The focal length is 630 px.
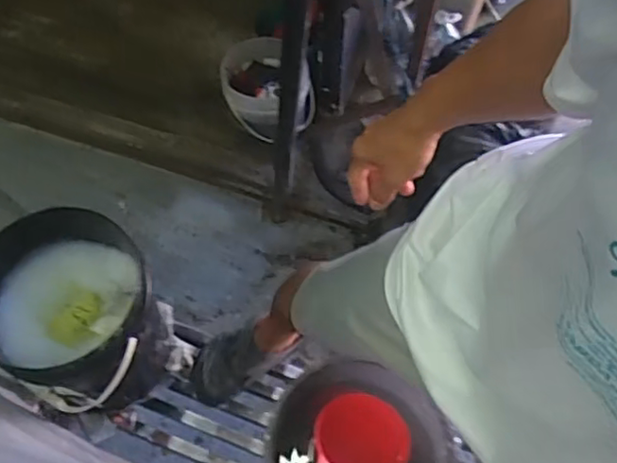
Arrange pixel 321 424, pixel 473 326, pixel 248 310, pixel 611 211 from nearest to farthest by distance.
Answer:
pixel 611 211, pixel 473 326, pixel 321 424, pixel 248 310

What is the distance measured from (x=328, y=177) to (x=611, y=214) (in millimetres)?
2139

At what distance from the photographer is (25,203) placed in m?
2.299

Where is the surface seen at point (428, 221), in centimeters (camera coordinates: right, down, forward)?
(11.5, -1.0, 61.1)

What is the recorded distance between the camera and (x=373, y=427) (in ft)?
3.486

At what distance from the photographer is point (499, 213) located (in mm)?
541

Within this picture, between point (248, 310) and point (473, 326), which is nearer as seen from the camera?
point (473, 326)

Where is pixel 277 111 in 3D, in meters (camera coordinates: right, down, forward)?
(-0.115, -0.443, 2.298)

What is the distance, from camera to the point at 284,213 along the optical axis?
236.7 cm

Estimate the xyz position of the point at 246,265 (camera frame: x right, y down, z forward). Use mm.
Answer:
(-232, 128, 2311)

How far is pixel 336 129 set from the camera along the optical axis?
7.773ft

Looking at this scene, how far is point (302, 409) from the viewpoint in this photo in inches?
42.31

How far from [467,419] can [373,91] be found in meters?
2.308

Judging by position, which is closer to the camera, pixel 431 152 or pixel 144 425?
pixel 431 152

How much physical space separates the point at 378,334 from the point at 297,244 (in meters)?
1.638

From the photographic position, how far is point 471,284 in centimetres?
57.1

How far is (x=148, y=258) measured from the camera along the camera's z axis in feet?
7.485

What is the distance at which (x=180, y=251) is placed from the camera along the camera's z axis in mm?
2334

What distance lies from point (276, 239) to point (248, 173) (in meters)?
0.299

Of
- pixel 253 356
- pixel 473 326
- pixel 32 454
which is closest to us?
pixel 473 326

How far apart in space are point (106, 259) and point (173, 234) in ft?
3.833

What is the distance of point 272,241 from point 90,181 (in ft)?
2.482

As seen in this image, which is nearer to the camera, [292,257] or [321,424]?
[321,424]
